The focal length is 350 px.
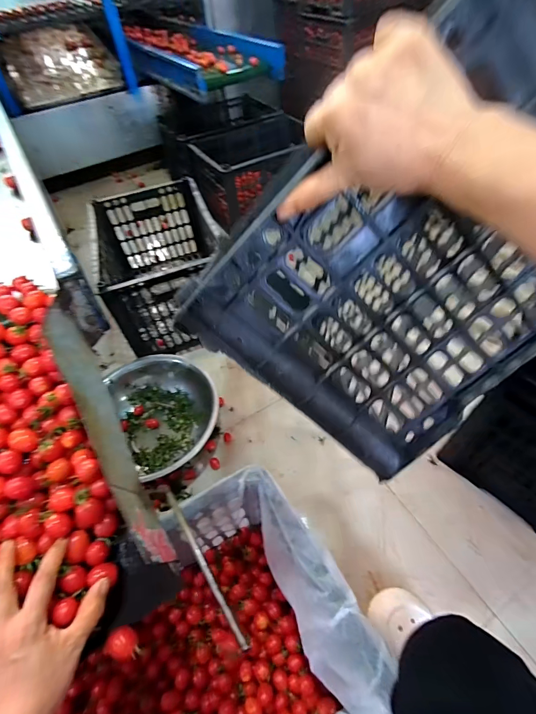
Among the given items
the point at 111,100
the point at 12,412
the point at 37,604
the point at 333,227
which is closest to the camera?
the point at 333,227

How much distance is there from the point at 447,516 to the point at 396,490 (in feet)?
0.34

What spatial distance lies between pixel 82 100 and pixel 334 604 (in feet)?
5.89

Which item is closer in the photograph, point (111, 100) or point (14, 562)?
point (14, 562)

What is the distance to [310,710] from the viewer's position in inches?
19.39

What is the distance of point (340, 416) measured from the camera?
35.6 centimetres

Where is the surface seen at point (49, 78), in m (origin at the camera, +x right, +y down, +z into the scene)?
(-0.876, -1.118, 1.415)

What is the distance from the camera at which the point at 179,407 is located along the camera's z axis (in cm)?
93.0

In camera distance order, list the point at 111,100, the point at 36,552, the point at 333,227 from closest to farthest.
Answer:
1. the point at 333,227
2. the point at 36,552
3. the point at 111,100

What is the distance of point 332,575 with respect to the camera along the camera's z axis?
1.481 ft

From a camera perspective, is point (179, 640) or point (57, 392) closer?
point (57, 392)

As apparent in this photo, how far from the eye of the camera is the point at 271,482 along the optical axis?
0.53 m

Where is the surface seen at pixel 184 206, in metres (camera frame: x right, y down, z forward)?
(-0.276, -0.495, 1.163)

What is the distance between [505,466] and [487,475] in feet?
0.18

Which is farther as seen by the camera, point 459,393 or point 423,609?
point 423,609

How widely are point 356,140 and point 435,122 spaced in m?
0.04

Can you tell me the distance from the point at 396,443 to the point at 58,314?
418 millimetres

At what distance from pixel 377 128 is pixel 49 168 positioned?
5.636 ft

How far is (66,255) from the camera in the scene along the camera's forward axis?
0.45m

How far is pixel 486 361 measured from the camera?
1.152 feet

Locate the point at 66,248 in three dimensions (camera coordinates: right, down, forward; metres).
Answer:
(-0.262, -0.141, 0.458)

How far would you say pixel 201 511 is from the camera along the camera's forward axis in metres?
0.52

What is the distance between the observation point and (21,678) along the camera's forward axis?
0.29 metres
